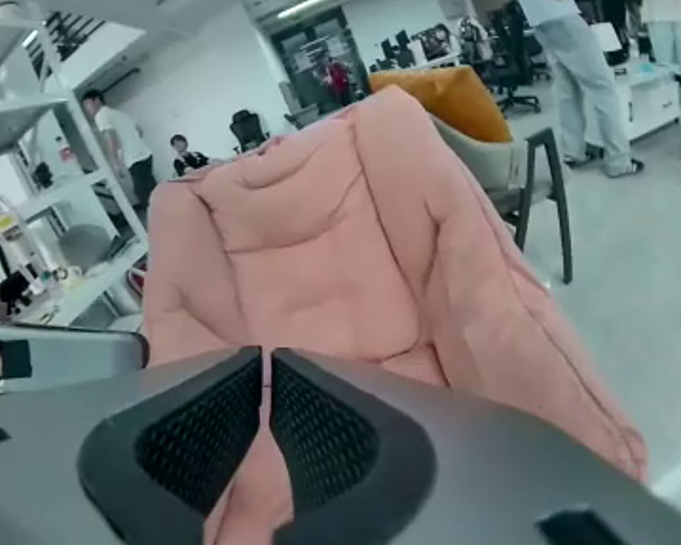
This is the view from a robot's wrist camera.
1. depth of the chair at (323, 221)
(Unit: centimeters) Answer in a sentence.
From the viewpoint of this photo, the chair at (323, 221) is 59.3 centimeters away.
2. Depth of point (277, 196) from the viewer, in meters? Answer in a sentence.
From the viewpoint of this photo, point (277, 196) is 0.571 meters away.
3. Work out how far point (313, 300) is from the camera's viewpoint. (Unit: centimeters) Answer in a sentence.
The camera is separated from point (313, 300) by 61.2 centimeters.
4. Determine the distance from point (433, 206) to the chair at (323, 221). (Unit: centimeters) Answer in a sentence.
Point (433, 206) and the chair at (323, 221) sit about 22.5 centimeters from each other.
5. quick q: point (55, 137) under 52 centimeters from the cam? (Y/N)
N.
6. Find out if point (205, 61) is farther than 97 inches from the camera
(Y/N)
Y.
